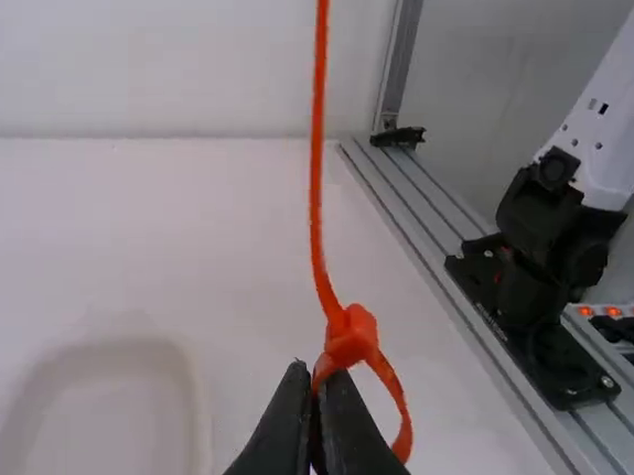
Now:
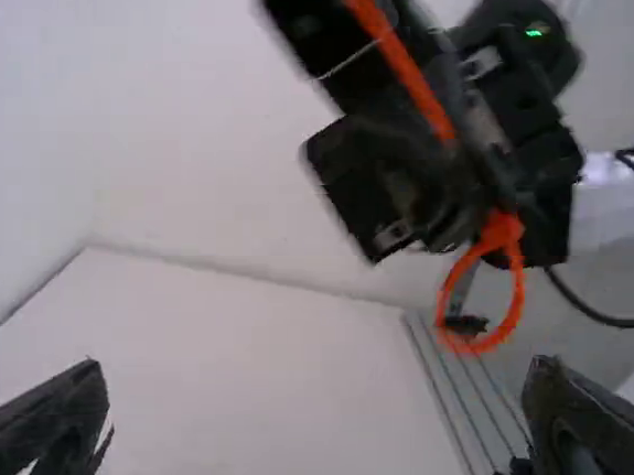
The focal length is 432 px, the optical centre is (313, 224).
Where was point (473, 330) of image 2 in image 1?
[411, 141]
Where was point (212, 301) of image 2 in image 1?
[123, 166]
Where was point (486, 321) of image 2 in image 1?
[423, 130]
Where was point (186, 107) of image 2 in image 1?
out of view
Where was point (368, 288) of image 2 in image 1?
[298, 123]
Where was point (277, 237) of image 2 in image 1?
[181, 82]
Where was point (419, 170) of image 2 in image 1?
out of view
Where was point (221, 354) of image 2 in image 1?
[141, 213]
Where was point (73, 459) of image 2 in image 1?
on the gripper
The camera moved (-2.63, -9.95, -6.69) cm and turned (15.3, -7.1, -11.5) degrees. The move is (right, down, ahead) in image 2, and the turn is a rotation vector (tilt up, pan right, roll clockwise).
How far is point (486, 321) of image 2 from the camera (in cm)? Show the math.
Match in image 1: (423, 130)
Lens distortion: small
With the camera's turn undone = (423, 130) rotated by (-15.3, 7.1, 11.5) degrees = (485, 275)
Shift in y = 275 − 321 = -46 px
Pixels from centre = 275 − 224 = 51 px
Depth = (focal length × move down − pixels from centre × move ahead) ÷ shift = (432 × (-9.95) − 51 × (-6.69)) ÷ (-46) = (-4298.4 − (-341.19)) ÷ (-46) = -3957.21 ÷ (-46) = 86.0 cm
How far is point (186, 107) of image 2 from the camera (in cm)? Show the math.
Match in image 1: out of view, so can't triangulate
Depth by eye ≈ 79.3 cm
